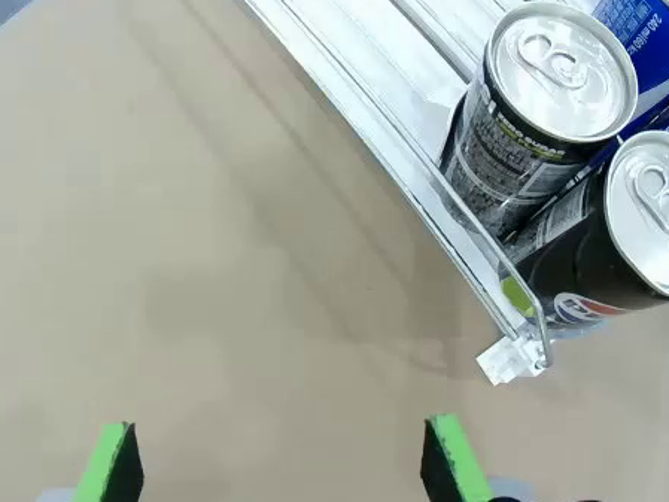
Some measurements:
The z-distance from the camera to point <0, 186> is 28.0 cm.
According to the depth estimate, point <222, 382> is 25.7 cm from the camera.
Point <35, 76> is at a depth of 29.5 cm.
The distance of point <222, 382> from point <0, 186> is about 18.2 cm.
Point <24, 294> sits 26.7 cm from the camera.
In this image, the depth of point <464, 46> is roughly 28.5 cm.
